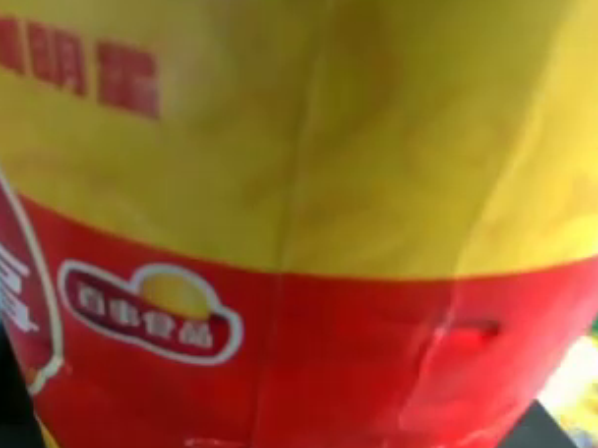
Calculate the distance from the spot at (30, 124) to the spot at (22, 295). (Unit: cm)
1.9cm
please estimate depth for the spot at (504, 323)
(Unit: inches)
2.1in
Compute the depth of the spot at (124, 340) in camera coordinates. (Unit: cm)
5.3cm
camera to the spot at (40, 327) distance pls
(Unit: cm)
5.6cm
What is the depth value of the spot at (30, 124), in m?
0.043m
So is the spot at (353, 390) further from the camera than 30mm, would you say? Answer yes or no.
yes
